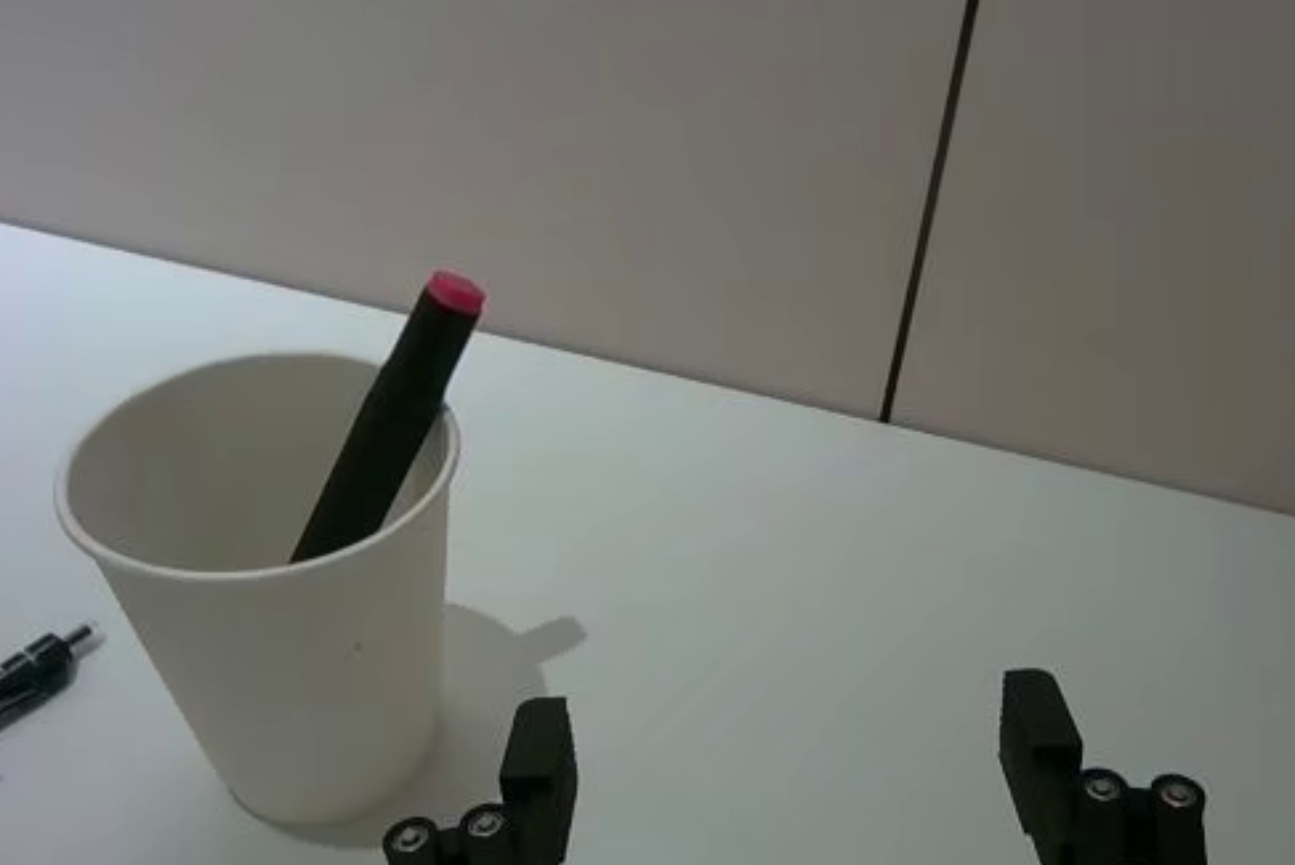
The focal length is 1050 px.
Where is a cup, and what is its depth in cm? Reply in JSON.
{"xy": [293, 597], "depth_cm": 24.9}
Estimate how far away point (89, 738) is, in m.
0.323
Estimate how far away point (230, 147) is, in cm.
49.1
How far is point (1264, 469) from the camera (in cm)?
45.7
